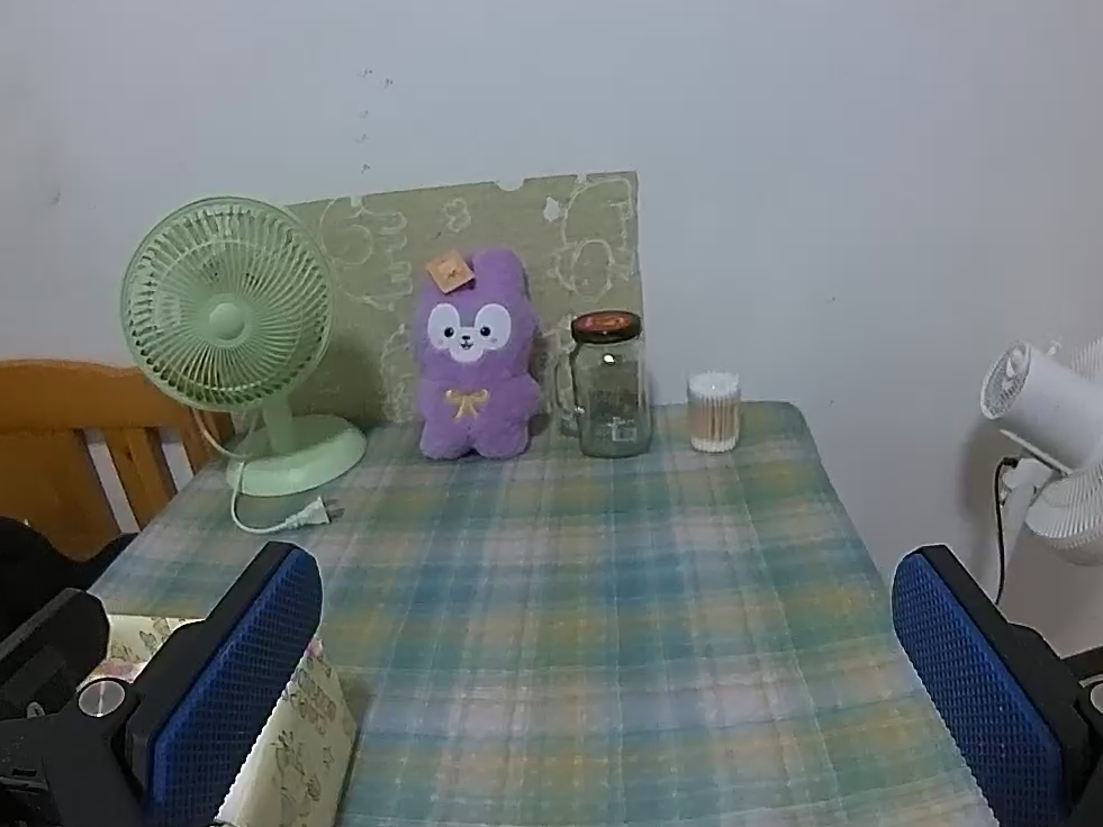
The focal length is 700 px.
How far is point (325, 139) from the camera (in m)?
0.72
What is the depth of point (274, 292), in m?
0.59
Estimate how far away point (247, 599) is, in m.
0.09
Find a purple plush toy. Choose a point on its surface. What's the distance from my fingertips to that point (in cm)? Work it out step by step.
Where the fingertips would meet: pixel (611, 543), depth ≈ 12.9 cm
Purple plush toy: pixel (476, 337), depth ≈ 71.8 cm
Ahead = object depth − fingertip depth = 71.8 − 12.9 = 58.9 cm
Right of the fingertips ≈ -13.7 cm
Down from the fingertips ≈ -5.2 cm
Total distance = √(ahead² + right² + down²) = √(58.9² + (-13.7)² + (-5.2)²) = 60.7 cm
